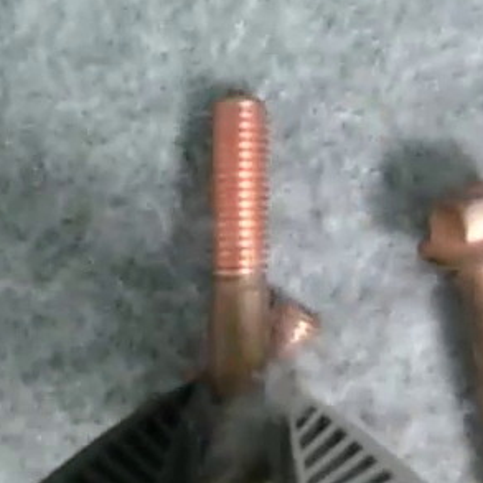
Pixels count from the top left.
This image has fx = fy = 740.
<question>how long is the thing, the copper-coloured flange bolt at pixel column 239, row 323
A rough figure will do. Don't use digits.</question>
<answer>Five centimetres</answer>
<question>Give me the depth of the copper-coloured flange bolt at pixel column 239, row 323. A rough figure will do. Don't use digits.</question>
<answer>Eleven centimetres</answer>
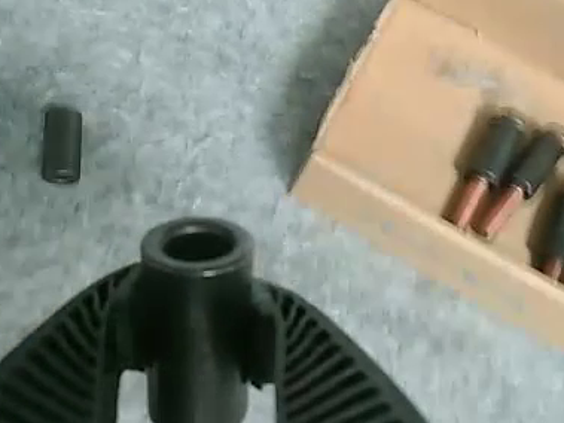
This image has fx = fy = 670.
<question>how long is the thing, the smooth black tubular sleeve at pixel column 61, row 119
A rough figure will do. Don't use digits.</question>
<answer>Four centimetres</answer>
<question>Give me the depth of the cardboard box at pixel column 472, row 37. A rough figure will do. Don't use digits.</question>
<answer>Thirty-nine centimetres</answer>
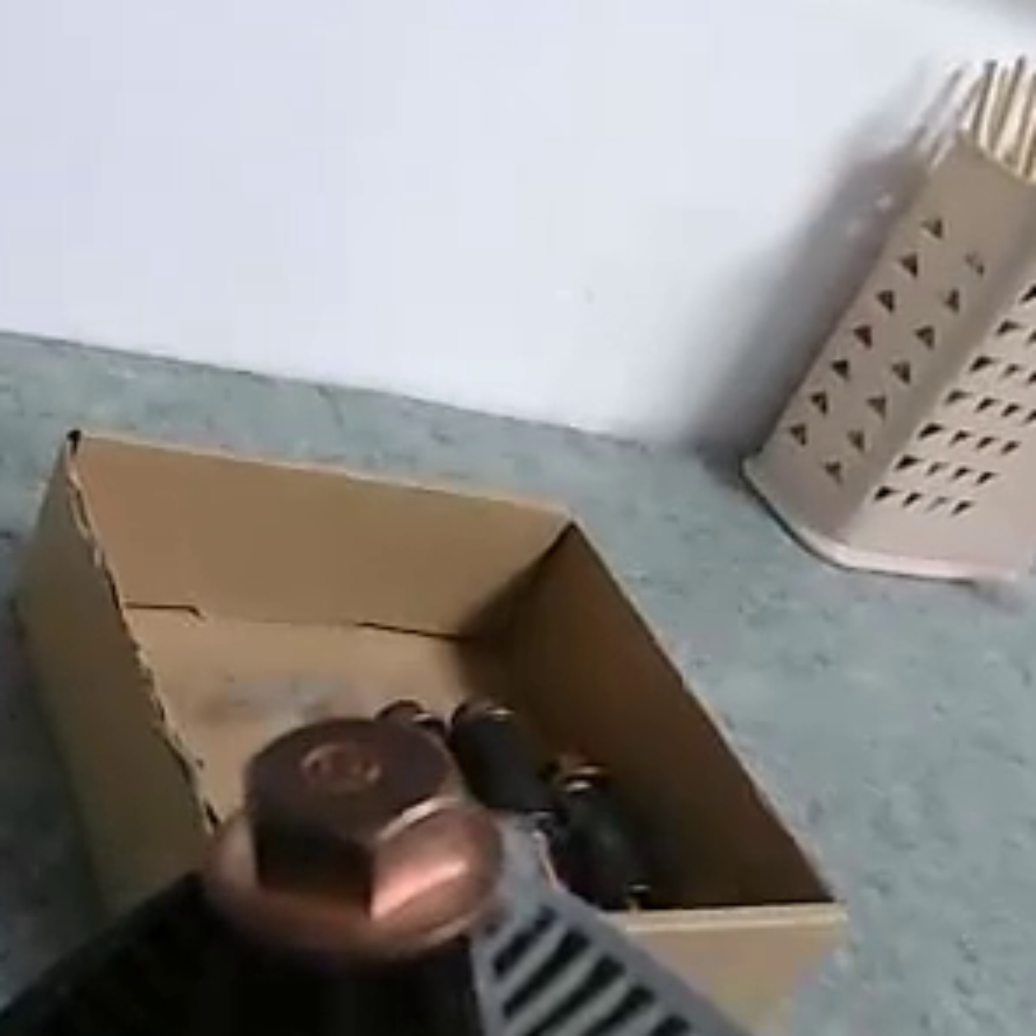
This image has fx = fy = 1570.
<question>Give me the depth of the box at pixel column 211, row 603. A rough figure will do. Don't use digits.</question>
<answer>Forty-two centimetres</answer>
